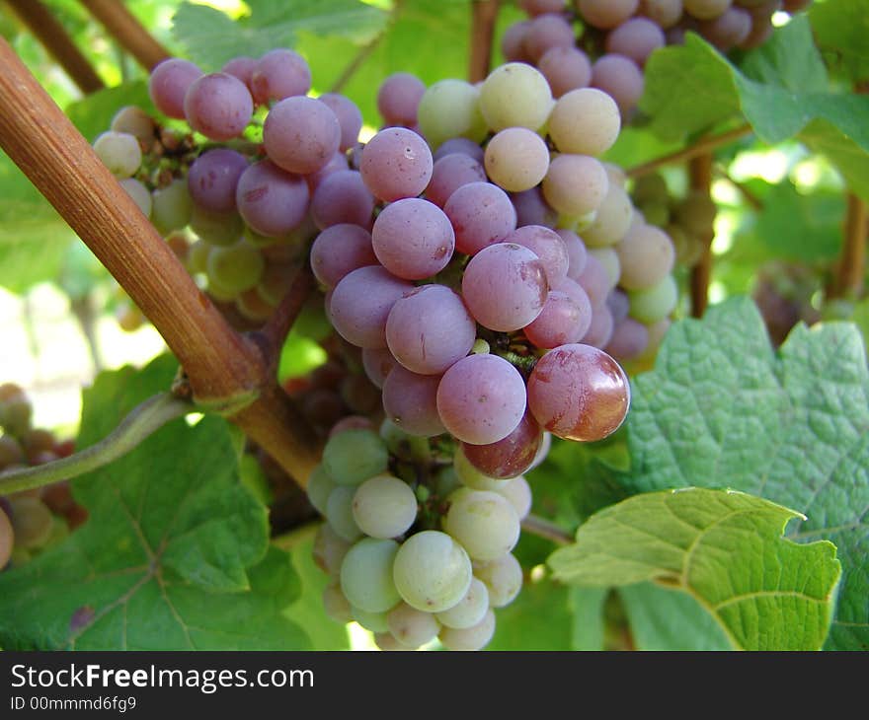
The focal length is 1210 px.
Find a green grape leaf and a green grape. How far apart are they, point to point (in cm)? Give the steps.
Green grape leaf: at (713, 561), depth ≈ 23.5 cm
Green grape: at (370, 575), depth ≈ 20.9 cm
Difference across the image ≈ 6.5 cm
Depth difference = 23.5 - 20.9 = 2.6 cm
Straight-line distance = sqrt(difference across the image^2 + depth difference^2) = sqrt(6.5^2 + 2.6^2) = 7.0 cm
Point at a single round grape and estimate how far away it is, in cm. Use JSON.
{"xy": [579, 393], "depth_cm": 17.6}
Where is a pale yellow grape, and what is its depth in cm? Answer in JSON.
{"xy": [515, 98], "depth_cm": 20.8}
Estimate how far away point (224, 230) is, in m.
0.223
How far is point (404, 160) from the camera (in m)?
0.190
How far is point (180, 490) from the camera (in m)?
0.241
